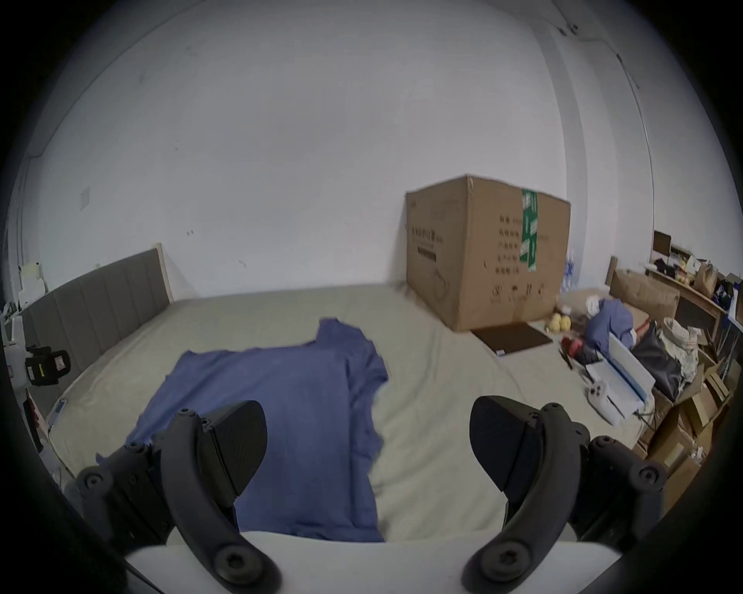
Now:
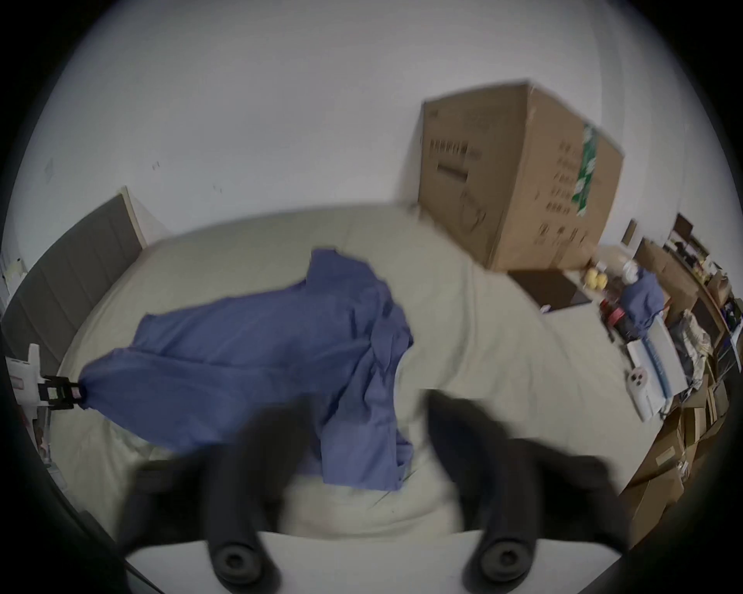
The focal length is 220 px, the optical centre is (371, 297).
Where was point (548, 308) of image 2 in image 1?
[503, 352]
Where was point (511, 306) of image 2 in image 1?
[465, 353]
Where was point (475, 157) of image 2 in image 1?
[440, 241]
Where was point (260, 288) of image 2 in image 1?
[281, 344]
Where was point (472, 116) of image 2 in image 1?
[440, 211]
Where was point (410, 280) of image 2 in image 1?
[390, 340]
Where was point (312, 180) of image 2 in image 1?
[320, 264]
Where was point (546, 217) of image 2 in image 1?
[497, 280]
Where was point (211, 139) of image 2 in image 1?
[240, 220]
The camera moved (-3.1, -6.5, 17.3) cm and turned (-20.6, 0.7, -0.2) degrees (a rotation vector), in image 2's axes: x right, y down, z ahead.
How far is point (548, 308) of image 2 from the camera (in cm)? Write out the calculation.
Same point in image 1: (503, 352)
Lens distortion: too large to triangulate
Estimated depth ~ 35.1 cm
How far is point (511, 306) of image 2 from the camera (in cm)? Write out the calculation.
Same point in image 1: (465, 353)
Lens distortion: too large to triangulate
Estimated depth ~ 36.1 cm
